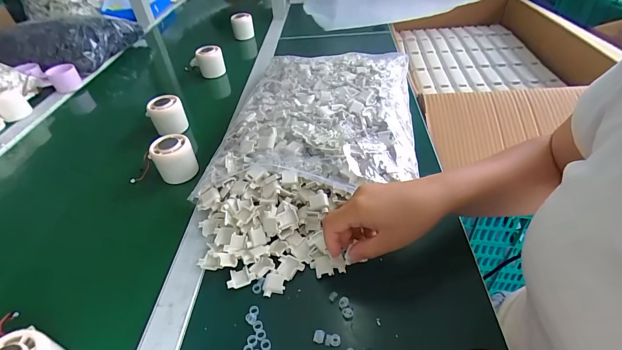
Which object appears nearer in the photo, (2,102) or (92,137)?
(2,102)

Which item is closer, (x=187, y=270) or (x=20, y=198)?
(x=187, y=270)

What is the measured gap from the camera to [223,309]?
335 mm

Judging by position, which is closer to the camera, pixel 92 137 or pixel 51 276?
pixel 51 276

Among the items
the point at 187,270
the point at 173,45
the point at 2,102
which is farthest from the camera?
the point at 173,45

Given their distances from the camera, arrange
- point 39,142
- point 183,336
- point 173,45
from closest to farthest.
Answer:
point 183,336 → point 39,142 → point 173,45

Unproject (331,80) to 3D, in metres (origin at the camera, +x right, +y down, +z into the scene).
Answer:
(0.033, -0.156, 0.544)

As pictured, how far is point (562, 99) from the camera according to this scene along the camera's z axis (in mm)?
618

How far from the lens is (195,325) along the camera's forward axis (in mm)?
326

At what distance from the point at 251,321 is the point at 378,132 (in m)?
0.288

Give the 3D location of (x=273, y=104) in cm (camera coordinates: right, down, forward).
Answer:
(-5.8, -11.0, 51.3)

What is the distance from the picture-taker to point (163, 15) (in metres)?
1.296

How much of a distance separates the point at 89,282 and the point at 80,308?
0.115 ft

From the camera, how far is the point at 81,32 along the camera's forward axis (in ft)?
2.551

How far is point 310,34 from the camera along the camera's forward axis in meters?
0.898

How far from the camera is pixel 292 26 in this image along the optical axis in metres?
0.871

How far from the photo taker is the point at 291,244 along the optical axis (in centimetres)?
37.9

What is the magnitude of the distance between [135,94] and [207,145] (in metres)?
0.677

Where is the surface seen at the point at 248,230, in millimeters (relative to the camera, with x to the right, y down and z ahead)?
(-73, 65, 383)

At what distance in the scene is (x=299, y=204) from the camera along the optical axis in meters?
0.413

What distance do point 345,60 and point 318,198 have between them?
0.336 metres

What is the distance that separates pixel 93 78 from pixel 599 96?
3.057ft

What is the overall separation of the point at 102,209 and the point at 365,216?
0.408m
